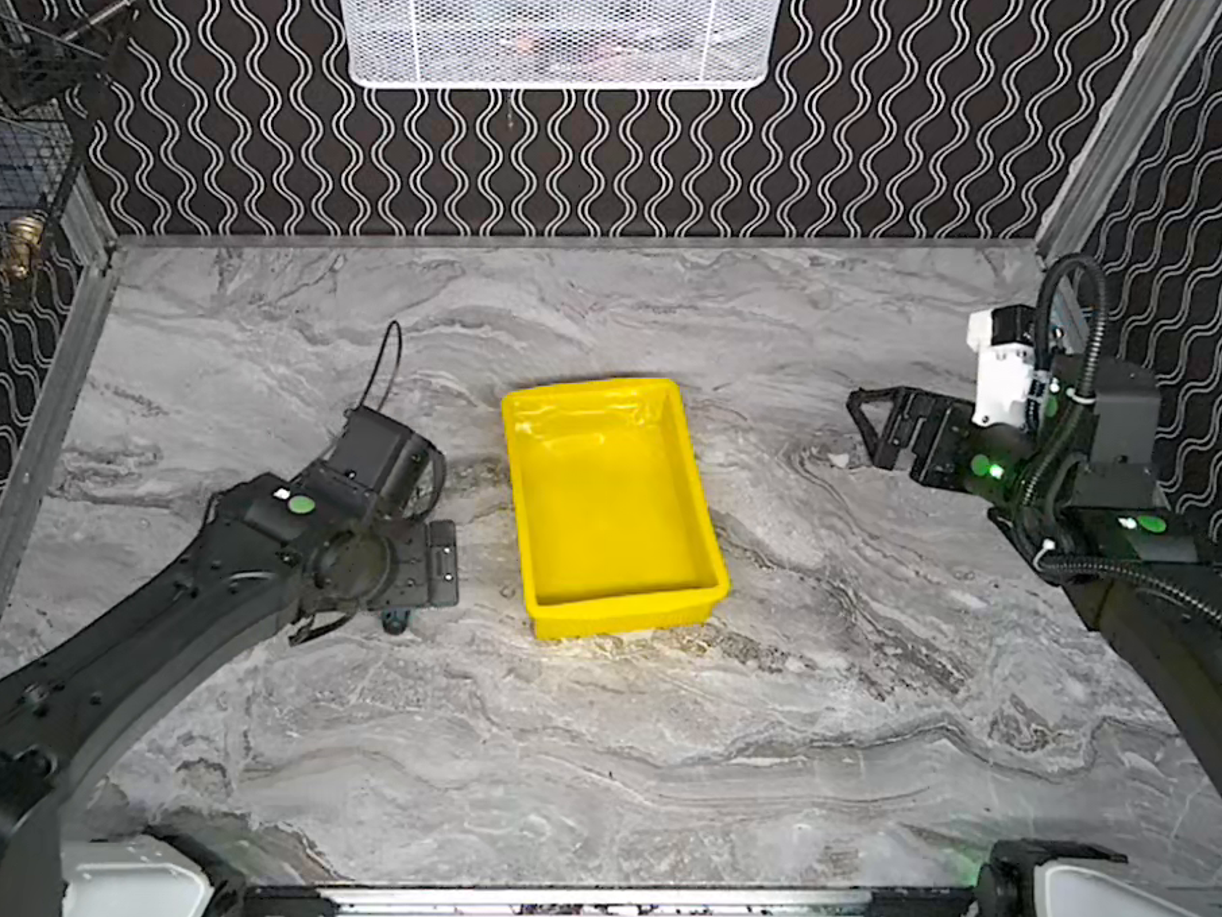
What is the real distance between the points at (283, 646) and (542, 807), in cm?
27.1
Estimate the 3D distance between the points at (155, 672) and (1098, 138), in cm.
112.1
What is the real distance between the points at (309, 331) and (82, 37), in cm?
38.0
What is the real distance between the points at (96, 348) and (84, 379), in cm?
4.4
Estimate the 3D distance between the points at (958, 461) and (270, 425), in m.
0.673
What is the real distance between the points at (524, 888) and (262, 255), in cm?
75.1
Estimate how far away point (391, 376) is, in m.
1.107
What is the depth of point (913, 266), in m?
1.211
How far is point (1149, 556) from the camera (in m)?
0.576
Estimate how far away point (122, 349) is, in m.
1.139
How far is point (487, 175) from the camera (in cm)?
120.4
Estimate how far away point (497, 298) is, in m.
1.183
